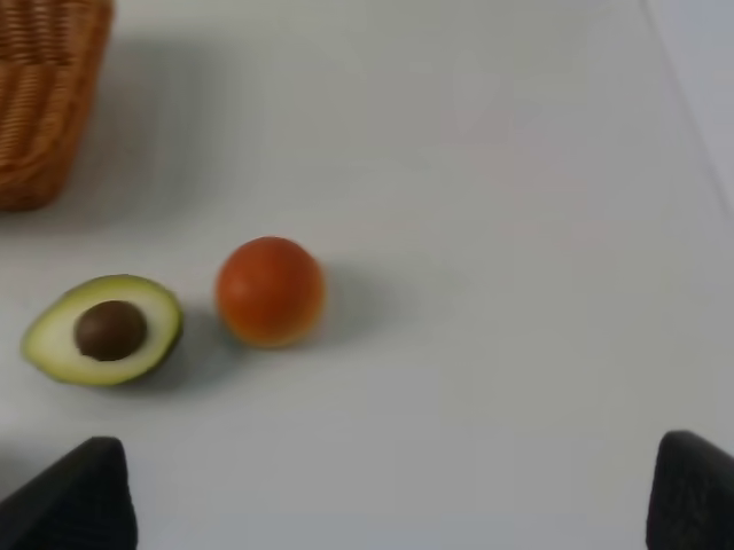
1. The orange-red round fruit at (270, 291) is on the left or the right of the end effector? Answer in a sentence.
In the photo, the orange-red round fruit at (270, 291) is found to the left of the gripper.
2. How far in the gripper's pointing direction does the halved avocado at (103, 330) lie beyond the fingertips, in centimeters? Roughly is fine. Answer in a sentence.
Measured along the approach axis, the fingertips are short of the halved avocado at (103, 330) by 24 cm.
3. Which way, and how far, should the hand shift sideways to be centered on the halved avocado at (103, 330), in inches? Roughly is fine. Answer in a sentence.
Compared with the fingertips, the halved avocado at (103, 330) sits off to the side by 6 in left.
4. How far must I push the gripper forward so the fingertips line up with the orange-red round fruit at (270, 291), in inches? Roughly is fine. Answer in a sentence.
Depth-wise, along the approach, the orange-red round fruit at (270, 291) lies in front of the fingers by 10 in.
